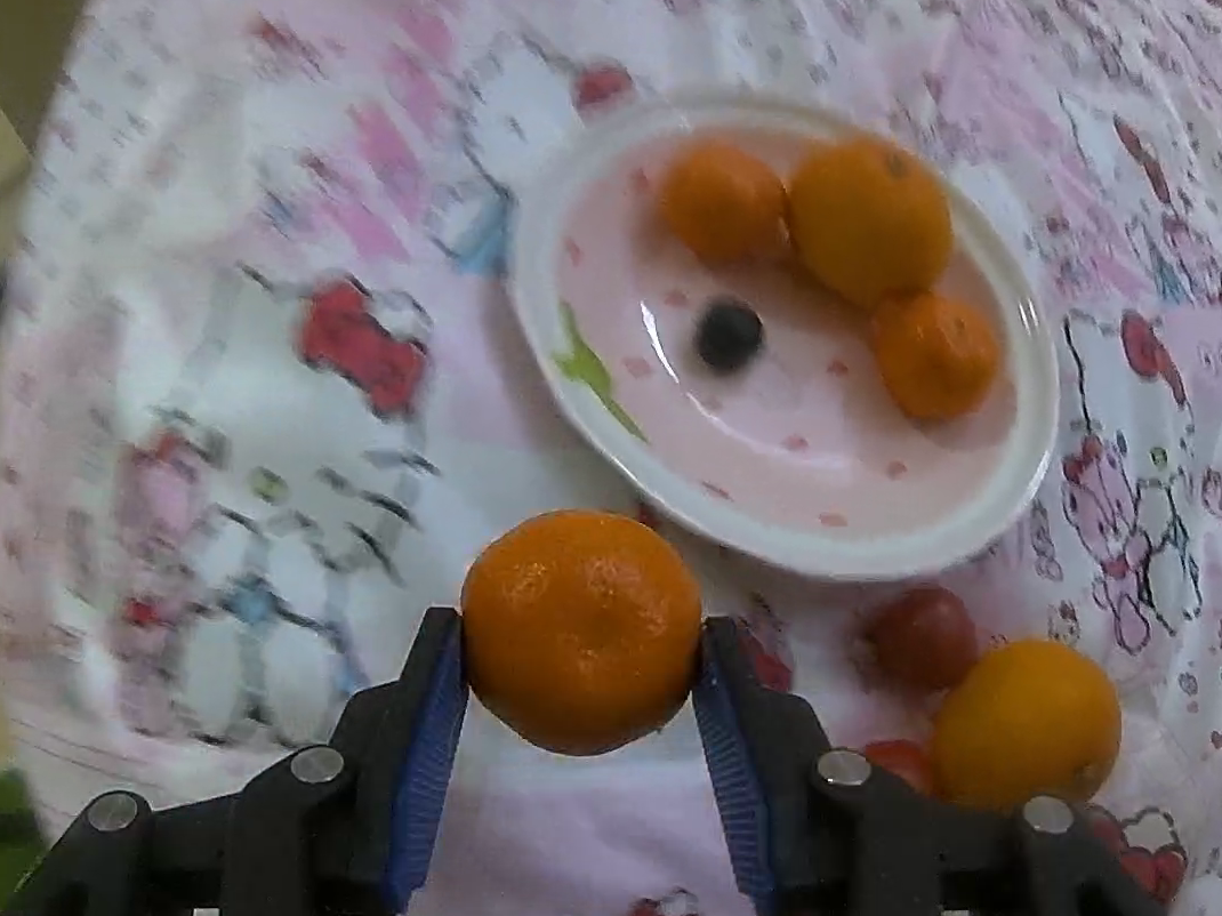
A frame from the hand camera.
If they were exactly equal in size, which would fill more of the frame: the tomato located at (913,756) or the orange fruit located at (583,611)?
the orange fruit
From the camera's view, which side of the orange fruit located at (583,611) faces away from the tomato located at (913,756), left or right, so a sideways reach there won't hit the tomato located at (913,756)?
left
Two claims: the tomato located at (913,756) is to the left of the orange fruit located at (583,611), or the tomato located at (913,756) is to the right of the orange fruit located at (583,611), from the camera's view. Which direction appears in the true claim: right or left?
right
